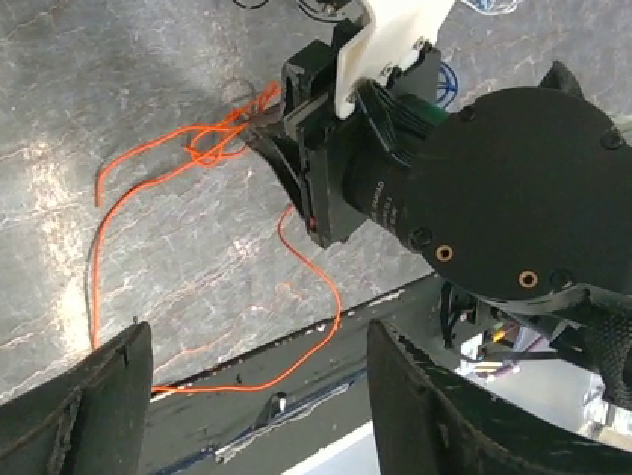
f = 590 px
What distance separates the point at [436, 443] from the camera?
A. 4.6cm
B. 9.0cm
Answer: B. 9.0cm
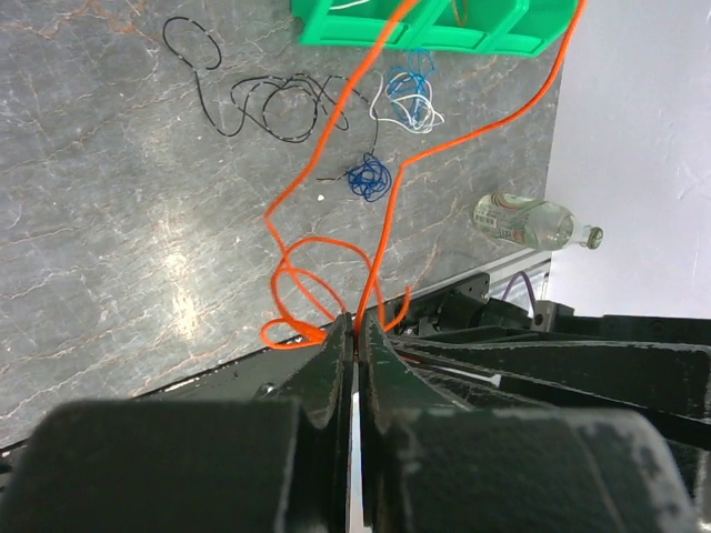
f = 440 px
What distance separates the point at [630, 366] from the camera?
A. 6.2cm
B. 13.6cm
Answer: B. 13.6cm
